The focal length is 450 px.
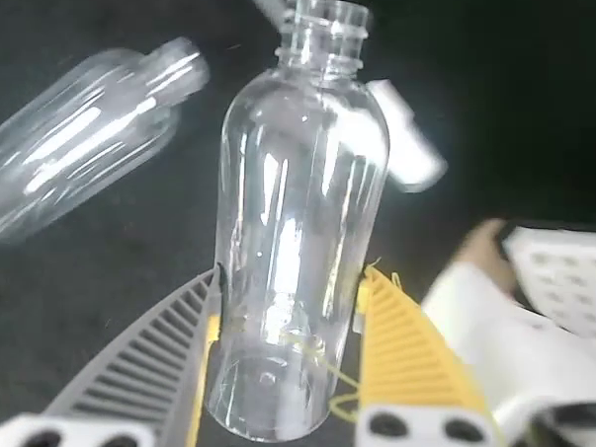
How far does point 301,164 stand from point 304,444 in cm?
20.8

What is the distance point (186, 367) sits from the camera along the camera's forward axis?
0.10 metres

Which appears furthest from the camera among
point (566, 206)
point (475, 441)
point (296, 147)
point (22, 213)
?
point (22, 213)

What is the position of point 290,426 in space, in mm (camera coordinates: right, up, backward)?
(-2, -58, -130)

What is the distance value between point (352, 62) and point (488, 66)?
9.5 centimetres

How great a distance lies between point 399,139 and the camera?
192 millimetres

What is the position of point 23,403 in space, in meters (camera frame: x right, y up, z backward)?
(-0.188, -0.123, -0.305)

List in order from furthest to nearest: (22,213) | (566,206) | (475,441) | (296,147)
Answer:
(22,213)
(566,206)
(296,147)
(475,441)

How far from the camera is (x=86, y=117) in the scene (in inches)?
8.57

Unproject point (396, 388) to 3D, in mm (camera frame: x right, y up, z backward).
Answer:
(20, -33, -91)

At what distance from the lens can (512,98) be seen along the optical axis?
178 mm

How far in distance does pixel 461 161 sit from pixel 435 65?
4.0 centimetres

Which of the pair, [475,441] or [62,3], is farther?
[62,3]

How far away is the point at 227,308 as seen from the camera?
0.408ft

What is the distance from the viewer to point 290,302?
0.391 ft

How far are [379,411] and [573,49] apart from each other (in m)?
0.16

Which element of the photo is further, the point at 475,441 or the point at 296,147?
the point at 296,147

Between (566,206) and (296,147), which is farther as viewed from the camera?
(566,206)

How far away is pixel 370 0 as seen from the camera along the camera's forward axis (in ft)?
0.58

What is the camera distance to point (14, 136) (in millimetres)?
232

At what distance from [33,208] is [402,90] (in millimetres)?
205

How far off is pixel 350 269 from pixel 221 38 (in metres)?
0.13

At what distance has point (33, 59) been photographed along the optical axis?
217mm
